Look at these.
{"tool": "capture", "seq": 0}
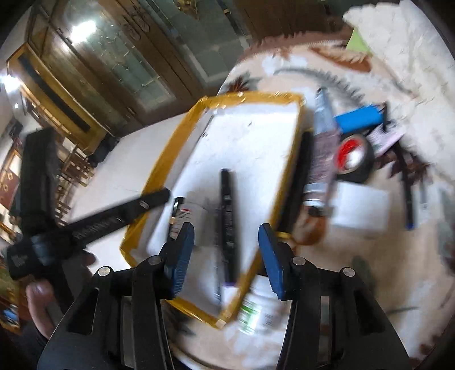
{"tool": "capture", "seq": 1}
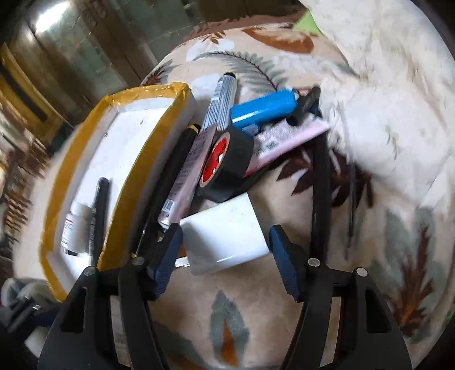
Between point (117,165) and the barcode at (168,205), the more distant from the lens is point (117,165).
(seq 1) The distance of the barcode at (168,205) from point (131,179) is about 0.04 meters.
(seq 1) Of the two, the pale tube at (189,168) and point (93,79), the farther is point (93,79).
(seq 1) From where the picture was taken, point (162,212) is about 0.14 meters away.
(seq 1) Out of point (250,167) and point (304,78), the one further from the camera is point (304,78).
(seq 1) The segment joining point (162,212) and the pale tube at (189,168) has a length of 0.05 meters.
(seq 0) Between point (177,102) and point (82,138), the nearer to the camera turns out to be point (177,102).
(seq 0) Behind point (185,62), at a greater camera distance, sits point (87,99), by 0.53 meters.
